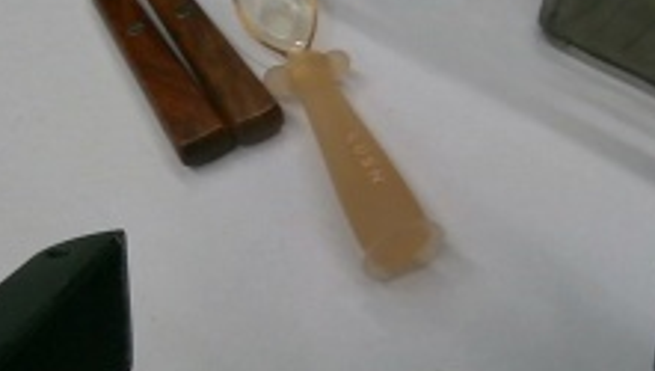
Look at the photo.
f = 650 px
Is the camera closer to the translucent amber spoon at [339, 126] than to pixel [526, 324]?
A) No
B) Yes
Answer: A) No
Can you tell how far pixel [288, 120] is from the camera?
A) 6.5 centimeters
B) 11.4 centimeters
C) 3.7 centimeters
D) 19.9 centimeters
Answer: D) 19.9 centimeters
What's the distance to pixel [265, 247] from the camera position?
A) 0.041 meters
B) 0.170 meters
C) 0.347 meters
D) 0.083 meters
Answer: B) 0.170 meters
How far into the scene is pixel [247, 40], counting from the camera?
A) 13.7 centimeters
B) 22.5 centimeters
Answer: B) 22.5 centimeters
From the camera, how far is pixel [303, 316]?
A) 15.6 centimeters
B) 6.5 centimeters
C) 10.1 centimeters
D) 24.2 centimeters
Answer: A) 15.6 centimeters
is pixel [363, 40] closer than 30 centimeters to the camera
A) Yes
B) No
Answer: A) Yes
